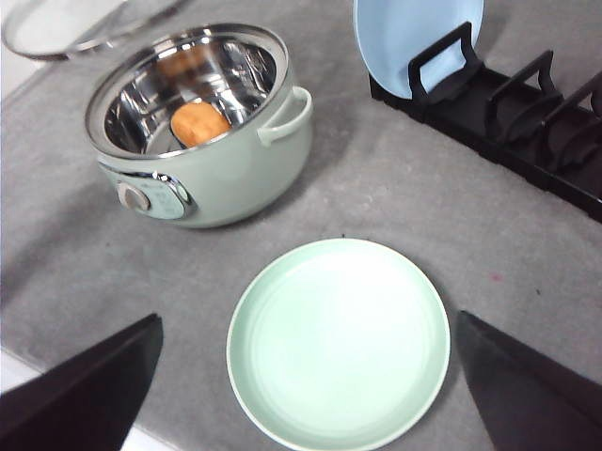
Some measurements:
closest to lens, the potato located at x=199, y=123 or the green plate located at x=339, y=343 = the green plate
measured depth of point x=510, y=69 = 0.57 m
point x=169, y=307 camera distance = 0.47 m
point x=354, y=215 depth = 0.49 m
